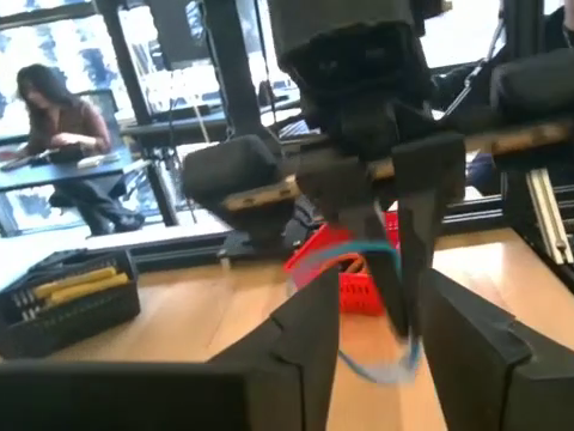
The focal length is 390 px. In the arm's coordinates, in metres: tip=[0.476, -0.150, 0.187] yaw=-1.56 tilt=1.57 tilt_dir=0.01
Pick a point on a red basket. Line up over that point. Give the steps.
Red basket: at (360, 298)
Going straight down, the gripper lands: below the image
Error right in the image ≈ -0.011 m
Error up in the image ≈ 0.244 m
Image right, in the arm's axes = (cos(yaw), sin(yaw)) = (cos(-1.56), sin(-1.56)) = (0.011, -1.000)
Image up, in the arm's axes = (-sin(yaw), cos(yaw)) = (1.000, 0.011)
Move = error right * image right + error up * image up = -0.011 * (0.011, -1.000) + 0.244 * (1.000, 0.011) = (0.244, 0.014) m
Target = tip + move = (0.476, -0.150) + (0.244, 0.014) = (0.720, -0.136) m
Length of the move = sqrt(0.244^2 + 0.014^2) = 0.244 m
Lined up before the move (within 0.02 m)? 0.244 >= 0.02, so no
